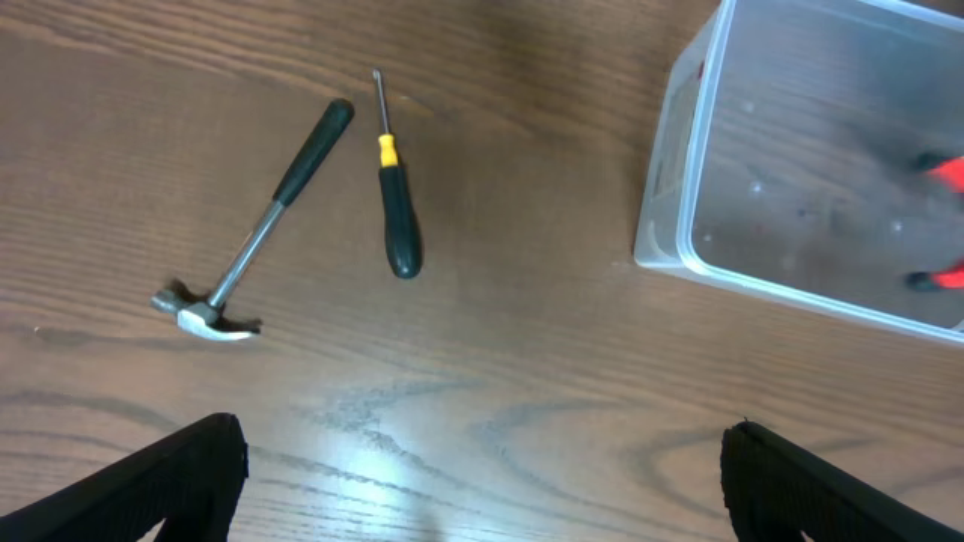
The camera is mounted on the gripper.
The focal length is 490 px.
Seen from the wrist camera, if a straight sideways move brings the gripper against the black handle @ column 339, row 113, which side of the black handle, right or left, stays untouched?
A: right B: left
B: left
If an object sitting exactly at the photo's centre swapped places with the shiny metal shaft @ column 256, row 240, which way would that object move, left or right?
A: right B: left
B: left
